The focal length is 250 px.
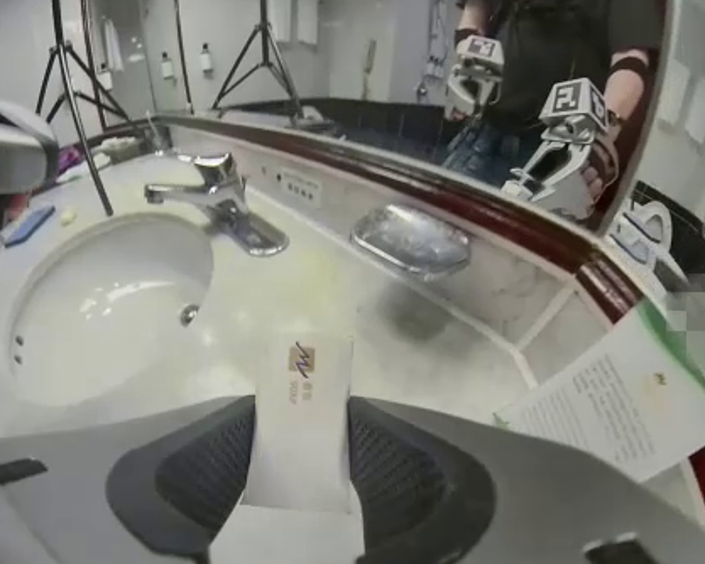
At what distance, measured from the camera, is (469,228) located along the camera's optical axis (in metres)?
0.234

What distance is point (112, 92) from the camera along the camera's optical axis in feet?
2.643

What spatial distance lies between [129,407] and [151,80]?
178.2 centimetres

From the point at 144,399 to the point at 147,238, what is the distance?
0.374 metres

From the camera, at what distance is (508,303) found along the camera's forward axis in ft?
0.790

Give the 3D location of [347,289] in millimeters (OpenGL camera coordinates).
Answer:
(-6, -9, -302)

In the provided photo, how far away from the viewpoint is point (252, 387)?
19.8cm

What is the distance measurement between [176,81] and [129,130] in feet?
1.675

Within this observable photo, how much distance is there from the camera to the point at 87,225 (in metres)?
0.343

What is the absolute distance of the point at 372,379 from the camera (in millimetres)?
221

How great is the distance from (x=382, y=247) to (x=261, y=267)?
17.0 centimetres

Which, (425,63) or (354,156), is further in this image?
(425,63)

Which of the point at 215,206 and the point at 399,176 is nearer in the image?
the point at 399,176

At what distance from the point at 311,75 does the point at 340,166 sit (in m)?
1.913

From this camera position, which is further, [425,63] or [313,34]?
[425,63]

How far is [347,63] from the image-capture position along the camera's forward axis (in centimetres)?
153.5

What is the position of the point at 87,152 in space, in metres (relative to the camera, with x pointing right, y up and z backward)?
(-0.554, 0.275, -0.320)

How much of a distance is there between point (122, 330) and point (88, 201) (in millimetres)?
415

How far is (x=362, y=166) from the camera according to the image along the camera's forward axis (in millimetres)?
286

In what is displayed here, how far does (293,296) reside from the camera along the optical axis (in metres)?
0.284

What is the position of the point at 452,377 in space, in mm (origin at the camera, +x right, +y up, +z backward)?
(94, -88, -229)

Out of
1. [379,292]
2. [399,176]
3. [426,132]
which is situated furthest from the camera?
[426,132]

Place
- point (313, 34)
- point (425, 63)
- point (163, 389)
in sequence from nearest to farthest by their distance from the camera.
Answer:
point (163, 389)
point (313, 34)
point (425, 63)
